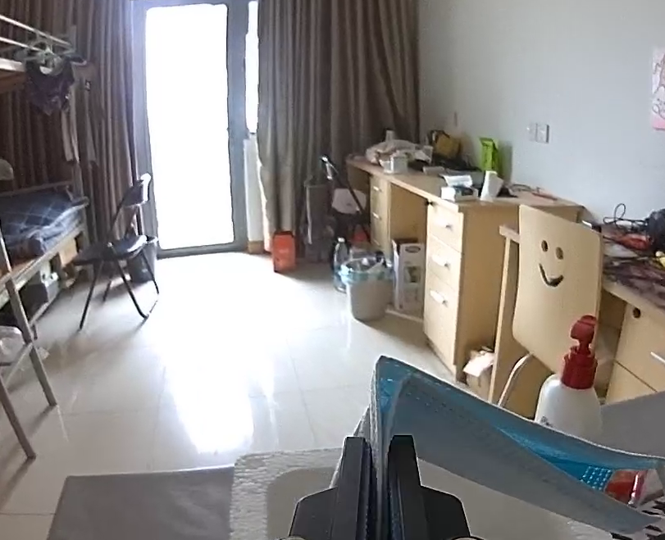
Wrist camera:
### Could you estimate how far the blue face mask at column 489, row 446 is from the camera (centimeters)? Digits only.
13.0

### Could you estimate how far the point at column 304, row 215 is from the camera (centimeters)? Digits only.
347.7

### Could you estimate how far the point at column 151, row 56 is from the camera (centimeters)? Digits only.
337.8

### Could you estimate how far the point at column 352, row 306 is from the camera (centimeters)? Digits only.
269.9

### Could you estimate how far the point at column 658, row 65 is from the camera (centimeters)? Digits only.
136.7

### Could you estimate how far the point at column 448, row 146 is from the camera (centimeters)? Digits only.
296.4

